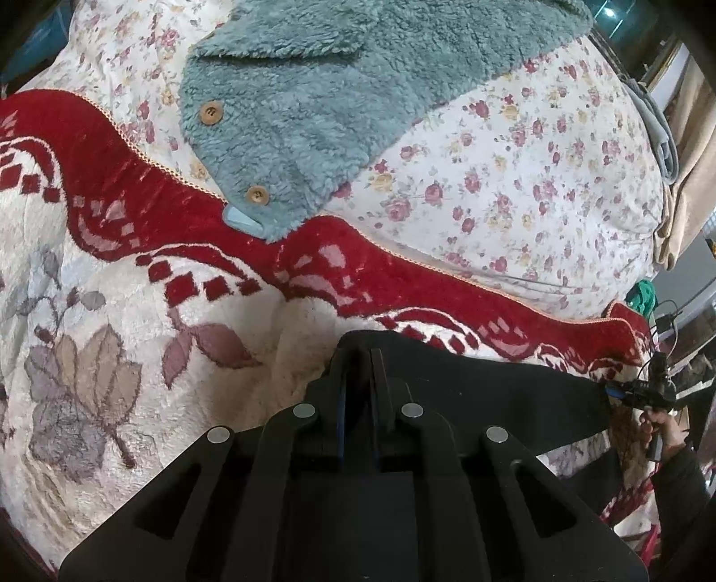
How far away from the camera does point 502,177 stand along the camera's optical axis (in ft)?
1.059

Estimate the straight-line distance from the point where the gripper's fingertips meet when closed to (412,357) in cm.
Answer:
8.4

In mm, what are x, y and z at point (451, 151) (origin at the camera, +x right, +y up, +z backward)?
(121, 177, -299)

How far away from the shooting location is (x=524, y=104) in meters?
0.271

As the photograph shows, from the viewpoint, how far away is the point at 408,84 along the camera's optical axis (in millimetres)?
240

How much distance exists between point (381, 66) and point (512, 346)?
380 mm

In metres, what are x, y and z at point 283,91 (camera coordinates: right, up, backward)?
(-0.073, 0.209, -0.223)

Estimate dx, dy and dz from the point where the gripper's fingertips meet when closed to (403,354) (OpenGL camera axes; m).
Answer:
(0.036, -0.010, -0.068)

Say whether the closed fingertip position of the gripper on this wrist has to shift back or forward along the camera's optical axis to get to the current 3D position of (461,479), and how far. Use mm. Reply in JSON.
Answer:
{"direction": "back", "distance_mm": 80}

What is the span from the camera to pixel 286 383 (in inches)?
6.69

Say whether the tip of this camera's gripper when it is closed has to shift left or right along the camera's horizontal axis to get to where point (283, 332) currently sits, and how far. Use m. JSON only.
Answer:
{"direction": "left", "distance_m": 0.052}

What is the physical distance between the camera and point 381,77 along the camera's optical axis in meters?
0.232

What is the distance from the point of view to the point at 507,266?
380 millimetres

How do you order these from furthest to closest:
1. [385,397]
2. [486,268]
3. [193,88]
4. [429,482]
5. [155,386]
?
1. [486,268]
2. [193,88]
3. [155,386]
4. [385,397]
5. [429,482]

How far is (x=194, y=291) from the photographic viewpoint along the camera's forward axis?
198 mm

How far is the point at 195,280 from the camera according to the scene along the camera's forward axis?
0.203 meters

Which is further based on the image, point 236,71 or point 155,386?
point 236,71

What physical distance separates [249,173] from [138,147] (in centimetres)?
16.2

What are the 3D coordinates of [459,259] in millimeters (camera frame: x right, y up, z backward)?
(150, 47, -371)

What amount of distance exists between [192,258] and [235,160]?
0.123 meters

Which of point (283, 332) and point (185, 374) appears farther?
point (283, 332)

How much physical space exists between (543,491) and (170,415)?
0.194 m

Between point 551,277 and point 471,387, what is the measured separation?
33.5cm

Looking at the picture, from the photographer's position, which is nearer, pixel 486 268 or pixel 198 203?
pixel 198 203

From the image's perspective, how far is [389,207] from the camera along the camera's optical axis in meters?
0.318

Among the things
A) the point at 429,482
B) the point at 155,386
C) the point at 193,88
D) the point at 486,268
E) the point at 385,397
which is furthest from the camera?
the point at 486,268

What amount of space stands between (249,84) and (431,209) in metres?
0.262
